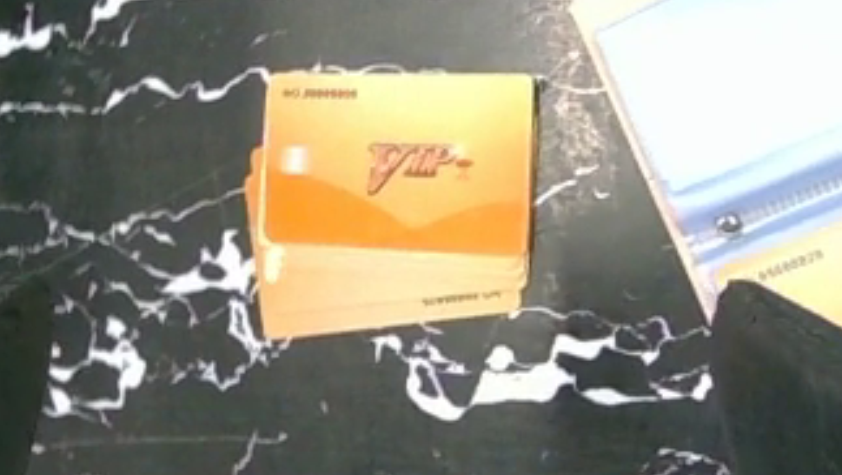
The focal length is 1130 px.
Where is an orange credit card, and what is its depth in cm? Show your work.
Pixel: (400, 152)
Edge pixels: (263, 157), (529, 166)
Apparent size = sqrt((529 - 263)^2 + (166 - 157)^2) = 266 px
Actual size: about 8.5 cm
Depth = focal length * actual size / apparent size = 1130 * 8.5 / 266 = 36.1 cm
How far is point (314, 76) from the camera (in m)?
0.356
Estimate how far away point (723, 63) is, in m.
0.312
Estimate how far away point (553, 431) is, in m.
0.335
